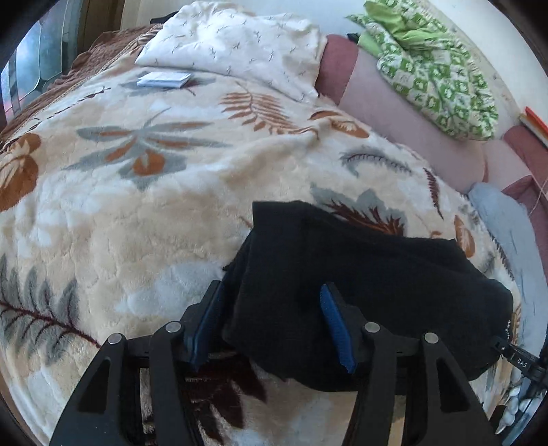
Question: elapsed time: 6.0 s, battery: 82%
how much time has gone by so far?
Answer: 6.0 seconds

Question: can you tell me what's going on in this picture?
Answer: a dark gripper is reaching in from the bottom toward a crumpled piece of black fabric, with pillows and other cloth further back.

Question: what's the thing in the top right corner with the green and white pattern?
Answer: it's a piece of patterned fabric, maybe a pillow or a bunched-up cloth.

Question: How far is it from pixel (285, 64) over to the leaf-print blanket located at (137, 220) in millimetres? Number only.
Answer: 389

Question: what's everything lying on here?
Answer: a bed with a leaf-print cover

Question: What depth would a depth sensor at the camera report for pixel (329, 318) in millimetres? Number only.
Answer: 95

